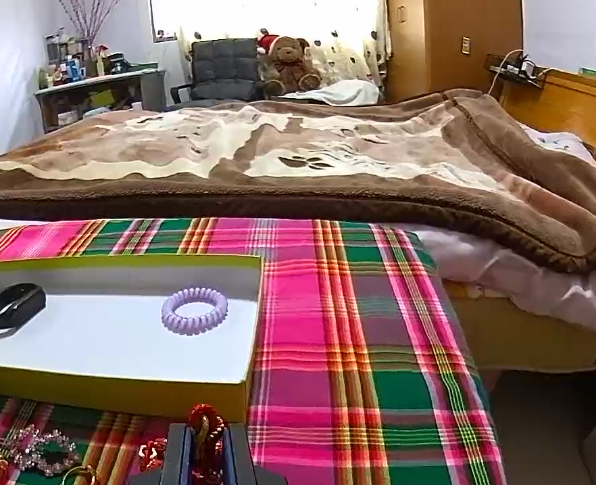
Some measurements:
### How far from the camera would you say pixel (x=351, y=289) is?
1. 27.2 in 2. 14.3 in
2

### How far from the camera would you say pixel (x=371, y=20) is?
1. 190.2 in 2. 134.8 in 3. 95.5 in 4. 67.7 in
3

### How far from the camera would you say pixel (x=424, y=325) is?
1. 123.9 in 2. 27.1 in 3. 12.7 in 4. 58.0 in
3

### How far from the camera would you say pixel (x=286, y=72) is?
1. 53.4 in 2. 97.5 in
2

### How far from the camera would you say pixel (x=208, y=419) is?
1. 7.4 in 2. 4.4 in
2

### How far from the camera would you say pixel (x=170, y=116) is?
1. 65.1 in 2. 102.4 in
1

